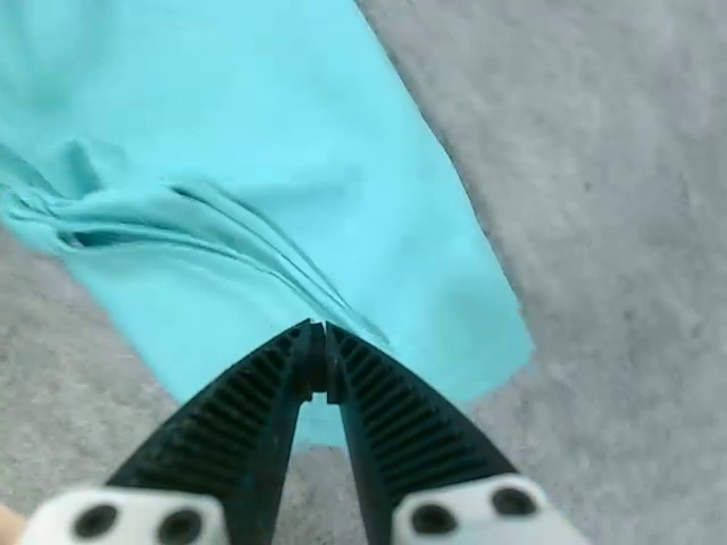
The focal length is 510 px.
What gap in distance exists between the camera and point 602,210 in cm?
19.8

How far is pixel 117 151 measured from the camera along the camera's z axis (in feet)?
0.605

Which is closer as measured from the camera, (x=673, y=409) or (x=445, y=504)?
(x=445, y=504)

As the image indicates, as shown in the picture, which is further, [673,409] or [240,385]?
[673,409]

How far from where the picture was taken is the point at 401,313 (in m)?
0.213

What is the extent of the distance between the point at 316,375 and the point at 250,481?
0.140 feet

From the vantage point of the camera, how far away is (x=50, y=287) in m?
0.204

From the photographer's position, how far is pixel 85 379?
0.220 m

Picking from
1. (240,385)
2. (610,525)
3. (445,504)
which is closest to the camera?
(445,504)

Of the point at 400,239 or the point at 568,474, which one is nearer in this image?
the point at 400,239

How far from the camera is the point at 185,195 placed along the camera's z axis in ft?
0.623

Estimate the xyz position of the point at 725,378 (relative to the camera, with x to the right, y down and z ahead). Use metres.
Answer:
(0.164, 0.050, 0.230)

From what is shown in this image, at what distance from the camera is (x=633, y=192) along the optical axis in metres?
0.196

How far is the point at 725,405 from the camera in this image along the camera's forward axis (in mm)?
236

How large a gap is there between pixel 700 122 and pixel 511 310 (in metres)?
0.096

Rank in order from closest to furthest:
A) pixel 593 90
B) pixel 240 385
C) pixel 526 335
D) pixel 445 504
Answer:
pixel 445 504 → pixel 240 385 → pixel 593 90 → pixel 526 335

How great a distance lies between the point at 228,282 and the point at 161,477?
12.4 cm

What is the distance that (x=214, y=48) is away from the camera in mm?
173

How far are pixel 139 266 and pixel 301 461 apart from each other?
0.377ft

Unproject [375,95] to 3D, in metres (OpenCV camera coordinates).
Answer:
(0.006, -0.059, 0.178)

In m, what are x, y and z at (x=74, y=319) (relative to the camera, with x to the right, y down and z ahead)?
(-0.114, 0.022, 0.209)

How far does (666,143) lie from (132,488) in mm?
200

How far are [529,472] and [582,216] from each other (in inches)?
5.01
